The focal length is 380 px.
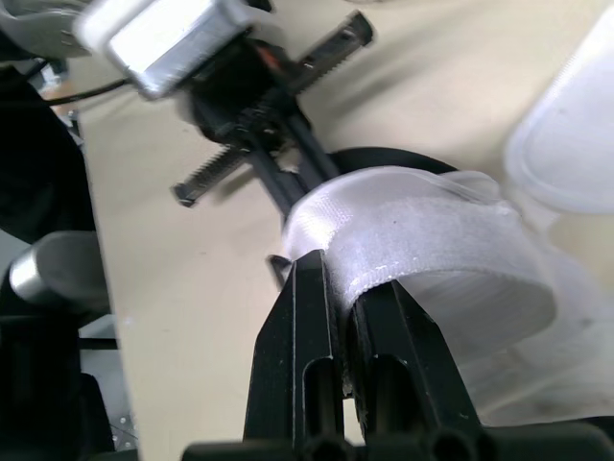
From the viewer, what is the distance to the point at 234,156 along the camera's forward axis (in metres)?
0.186

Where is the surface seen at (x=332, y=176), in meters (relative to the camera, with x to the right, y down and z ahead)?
(0.010, -0.025, 0.160)

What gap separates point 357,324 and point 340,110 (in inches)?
7.11

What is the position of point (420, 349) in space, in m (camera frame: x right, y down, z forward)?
(0.019, 0.020, 0.065)

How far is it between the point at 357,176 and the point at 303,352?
0.199ft

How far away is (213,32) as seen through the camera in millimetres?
102

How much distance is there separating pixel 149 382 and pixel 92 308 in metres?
0.240

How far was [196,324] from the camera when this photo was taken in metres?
0.193

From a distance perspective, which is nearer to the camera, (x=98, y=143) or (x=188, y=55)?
(x=188, y=55)

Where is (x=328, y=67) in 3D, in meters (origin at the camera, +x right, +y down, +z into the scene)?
(0.008, -0.071, 0.158)

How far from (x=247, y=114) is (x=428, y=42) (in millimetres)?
143

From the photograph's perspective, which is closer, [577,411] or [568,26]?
[577,411]

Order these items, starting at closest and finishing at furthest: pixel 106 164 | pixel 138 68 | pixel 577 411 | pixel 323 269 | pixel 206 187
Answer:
pixel 323 269 < pixel 138 68 < pixel 577 411 < pixel 206 187 < pixel 106 164

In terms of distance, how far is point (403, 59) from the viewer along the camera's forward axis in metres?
0.228

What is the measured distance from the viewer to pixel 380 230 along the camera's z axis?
0.258 feet

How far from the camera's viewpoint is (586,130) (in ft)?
0.597

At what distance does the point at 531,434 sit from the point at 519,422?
0.090 m

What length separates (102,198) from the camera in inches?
9.61

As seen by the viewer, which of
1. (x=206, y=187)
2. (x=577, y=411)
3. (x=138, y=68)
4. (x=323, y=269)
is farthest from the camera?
(x=206, y=187)

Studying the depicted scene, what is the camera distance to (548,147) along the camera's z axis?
18.3cm

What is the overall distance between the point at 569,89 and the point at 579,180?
2.16 inches

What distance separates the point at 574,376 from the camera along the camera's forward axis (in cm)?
13.6
